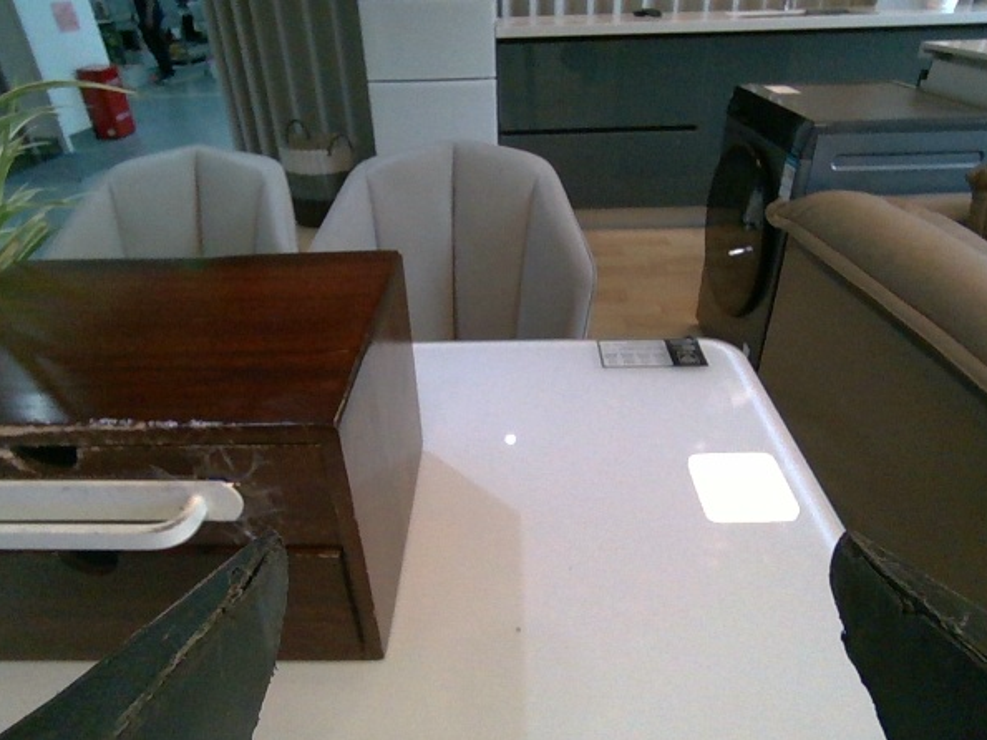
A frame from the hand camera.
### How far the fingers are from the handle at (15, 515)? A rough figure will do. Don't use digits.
Forty centimetres.

